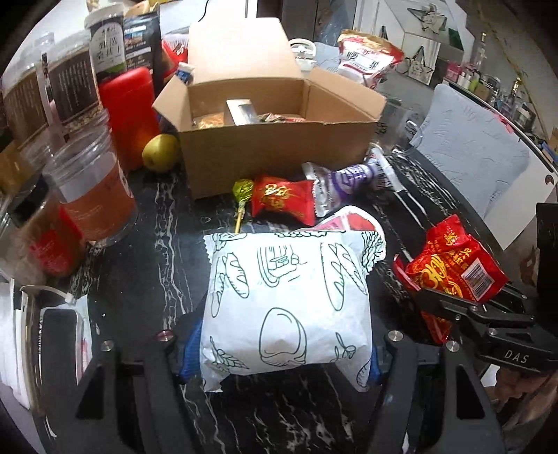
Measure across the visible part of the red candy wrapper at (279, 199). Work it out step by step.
Physical size ~ 6.4 cm
Edges: (252, 197), (314, 203)
Size in the image = sqrt((314 - 252)**2 + (203 - 197)**2) = 62 px
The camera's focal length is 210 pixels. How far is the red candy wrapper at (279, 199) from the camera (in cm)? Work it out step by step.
Depth = focal length * physical size / size in the image = 210 * 6.4 / 62 = 21.7 cm
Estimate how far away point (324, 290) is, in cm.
7.5
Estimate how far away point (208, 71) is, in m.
0.301
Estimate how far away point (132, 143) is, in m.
0.229
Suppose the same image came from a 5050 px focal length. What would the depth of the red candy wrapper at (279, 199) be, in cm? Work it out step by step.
Depth = focal length * physical size / size in the image = 5050 * 6.4 / 62 = 521.3 cm
